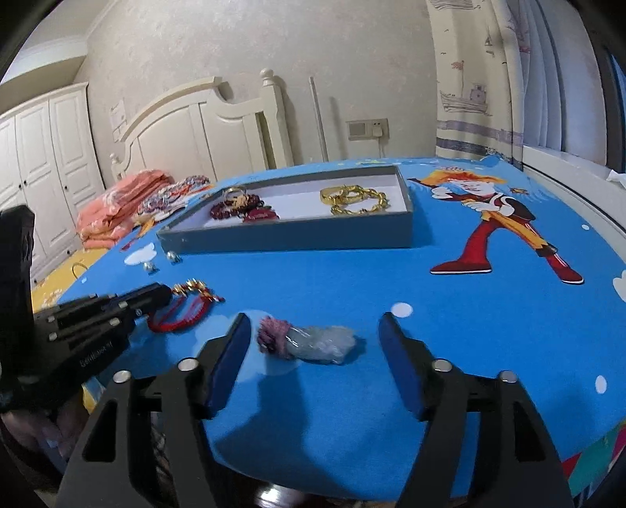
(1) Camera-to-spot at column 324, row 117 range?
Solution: 90.4 centimetres
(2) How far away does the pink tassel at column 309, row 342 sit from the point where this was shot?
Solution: 11.7 centimetres
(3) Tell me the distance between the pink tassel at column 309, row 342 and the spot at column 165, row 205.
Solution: 92.8 centimetres
